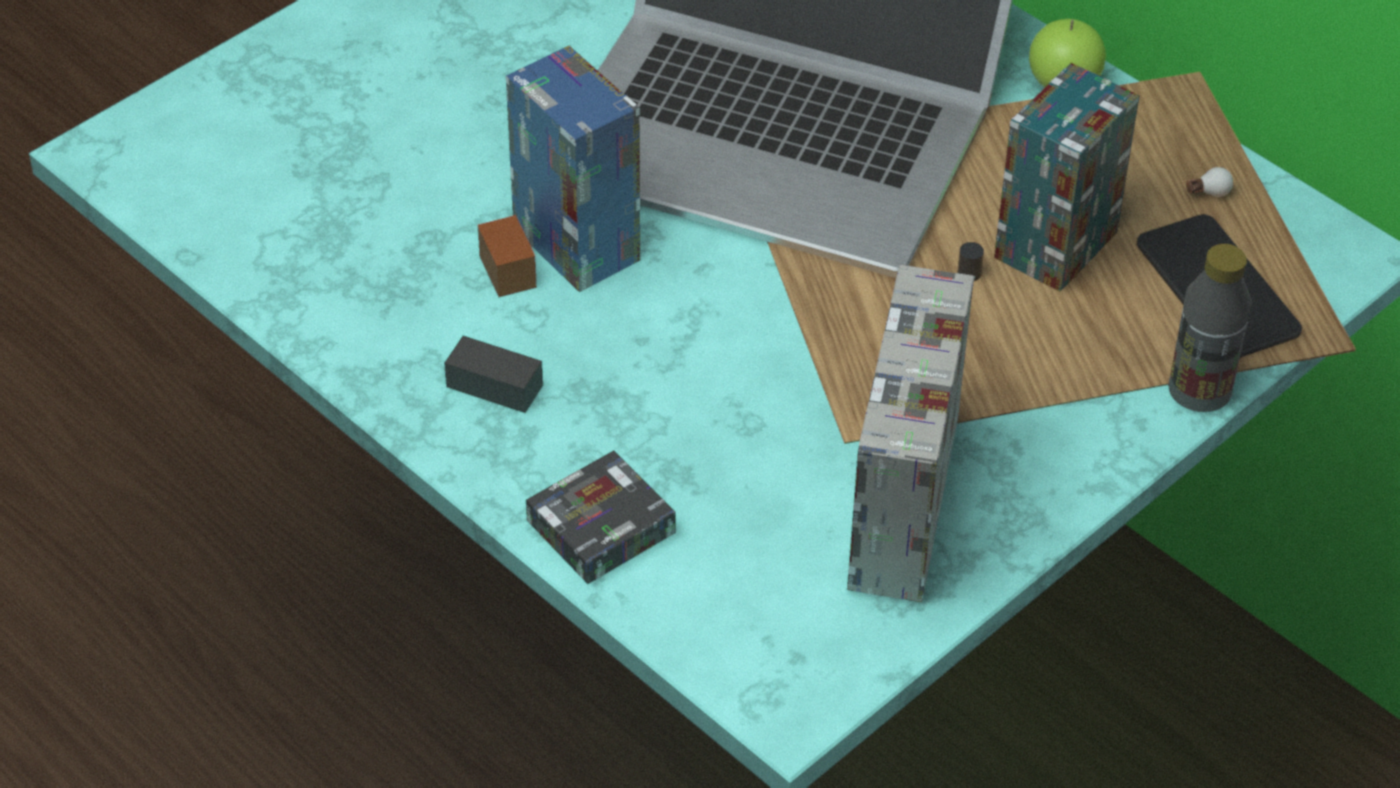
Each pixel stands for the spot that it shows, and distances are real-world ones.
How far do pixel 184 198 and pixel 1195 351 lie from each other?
0.855 m

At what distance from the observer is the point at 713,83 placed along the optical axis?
2.515m

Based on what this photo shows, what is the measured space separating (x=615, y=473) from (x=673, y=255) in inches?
10.62

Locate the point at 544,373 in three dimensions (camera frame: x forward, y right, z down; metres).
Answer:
(2.297, -0.124, -0.016)

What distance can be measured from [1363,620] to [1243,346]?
0.890 m

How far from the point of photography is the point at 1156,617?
3.244 meters

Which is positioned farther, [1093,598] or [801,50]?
[1093,598]

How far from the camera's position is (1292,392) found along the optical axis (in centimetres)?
299.4

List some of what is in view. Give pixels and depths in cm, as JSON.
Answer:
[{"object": "bulb", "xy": [1212, 183], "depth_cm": 242.6}]

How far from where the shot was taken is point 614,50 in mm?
2545

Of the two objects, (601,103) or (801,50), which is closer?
(601,103)

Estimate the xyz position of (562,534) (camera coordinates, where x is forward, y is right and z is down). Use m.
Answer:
(2.148, -0.103, 0.105)

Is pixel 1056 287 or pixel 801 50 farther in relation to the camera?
pixel 801 50

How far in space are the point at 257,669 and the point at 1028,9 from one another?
1107 mm

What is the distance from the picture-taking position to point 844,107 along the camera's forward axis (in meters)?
2.495

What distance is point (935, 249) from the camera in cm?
239.5

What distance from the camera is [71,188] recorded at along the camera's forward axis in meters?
2.440

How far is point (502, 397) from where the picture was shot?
226.4cm
